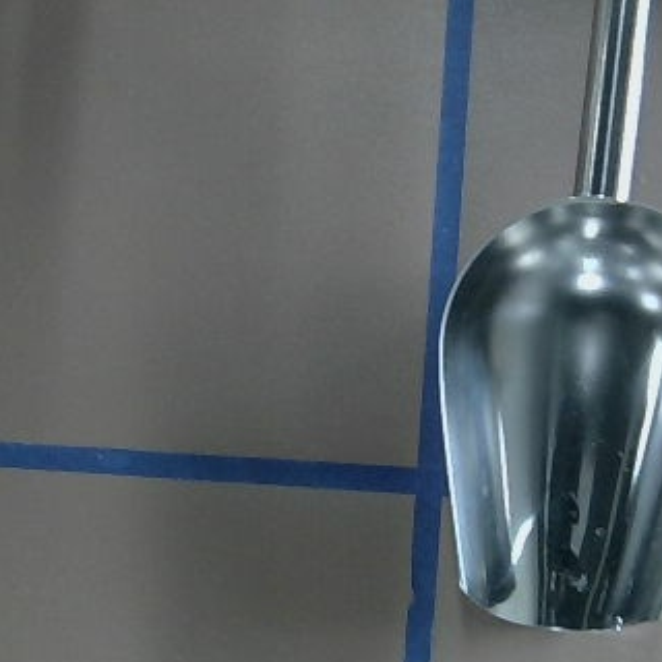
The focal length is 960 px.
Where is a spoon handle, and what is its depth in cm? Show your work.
Position in the image: (615, 67)
Edge pixels: (588, 61), (644, 67)
Span in the image = √((644 − 588)² + (67 − 61)²) = 56 px
Actual span ≈ 1.8 cm
Distance from the camera = focal length × actual span ÷ span in the image = 960 × 1.8 ÷ 56 = 30.9 cm
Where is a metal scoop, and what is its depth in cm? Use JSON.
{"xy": [592, 336], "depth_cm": 31.4}
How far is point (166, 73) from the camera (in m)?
0.377
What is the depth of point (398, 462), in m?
0.357
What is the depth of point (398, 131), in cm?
36.6
